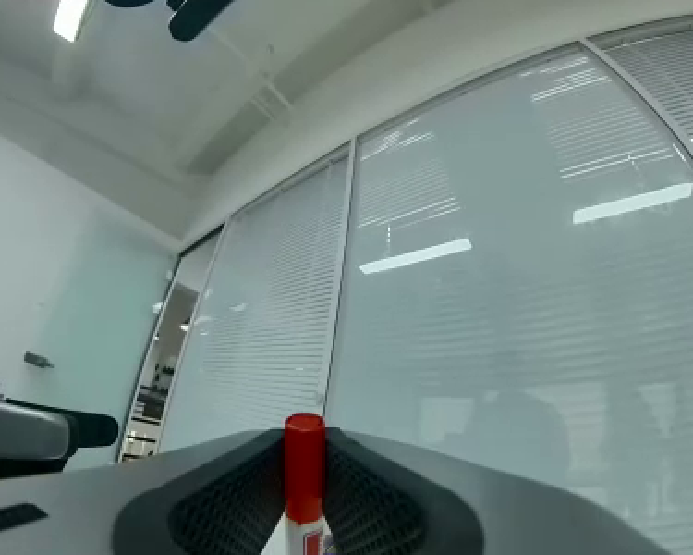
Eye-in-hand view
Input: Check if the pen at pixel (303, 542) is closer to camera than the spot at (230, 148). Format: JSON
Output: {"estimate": true}
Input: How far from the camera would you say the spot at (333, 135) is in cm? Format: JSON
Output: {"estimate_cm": 144}
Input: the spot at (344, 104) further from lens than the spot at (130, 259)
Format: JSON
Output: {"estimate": false}
